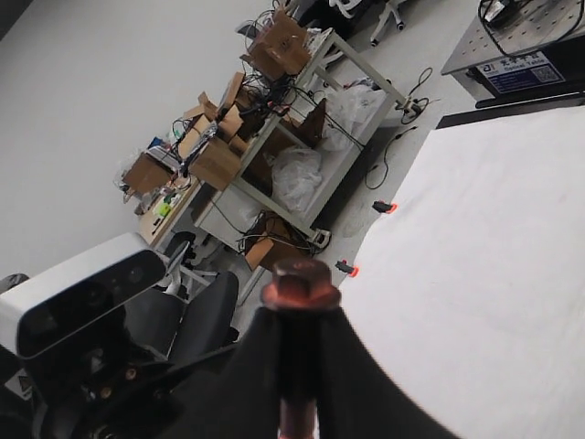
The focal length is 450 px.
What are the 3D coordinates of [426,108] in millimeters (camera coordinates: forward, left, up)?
(2694, -777, 549)

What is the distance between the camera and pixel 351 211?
8.790 feet

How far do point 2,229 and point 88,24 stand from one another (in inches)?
77.74

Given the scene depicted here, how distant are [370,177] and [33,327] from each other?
2.625 metres

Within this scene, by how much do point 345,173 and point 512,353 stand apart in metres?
2.308

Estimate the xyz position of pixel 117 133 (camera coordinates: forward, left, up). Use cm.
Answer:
(425.6, 168.4, 62.4)

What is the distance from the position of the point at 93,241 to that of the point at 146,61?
177.3cm

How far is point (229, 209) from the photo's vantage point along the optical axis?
9.942ft

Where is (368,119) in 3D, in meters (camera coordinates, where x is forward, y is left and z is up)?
(2.712, -0.438, 0.488)

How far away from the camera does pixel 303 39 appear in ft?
8.505

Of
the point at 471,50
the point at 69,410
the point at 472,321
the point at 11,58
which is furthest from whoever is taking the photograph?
the point at 11,58

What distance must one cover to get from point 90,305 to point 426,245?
52.9 cm

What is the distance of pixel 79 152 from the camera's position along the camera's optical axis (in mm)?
4135

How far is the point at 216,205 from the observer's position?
303.0 cm

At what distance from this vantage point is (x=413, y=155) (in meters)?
2.475

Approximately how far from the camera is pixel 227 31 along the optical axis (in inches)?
181.45

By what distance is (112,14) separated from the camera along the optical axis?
4202mm

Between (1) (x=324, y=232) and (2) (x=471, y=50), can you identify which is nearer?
(2) (x=471, y=50)

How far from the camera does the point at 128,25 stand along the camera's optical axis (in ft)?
13.950

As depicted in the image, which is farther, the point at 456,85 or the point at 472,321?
the point at 456,85

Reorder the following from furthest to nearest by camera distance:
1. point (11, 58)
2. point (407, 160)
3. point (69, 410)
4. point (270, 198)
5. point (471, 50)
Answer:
1. point (11, 58)
2. point (270, 198)
3. point (407, 160)
4. point (471, 50)
5. point (69, 410)

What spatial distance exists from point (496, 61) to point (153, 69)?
4142 millimetres

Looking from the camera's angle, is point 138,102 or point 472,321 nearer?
point 472,321
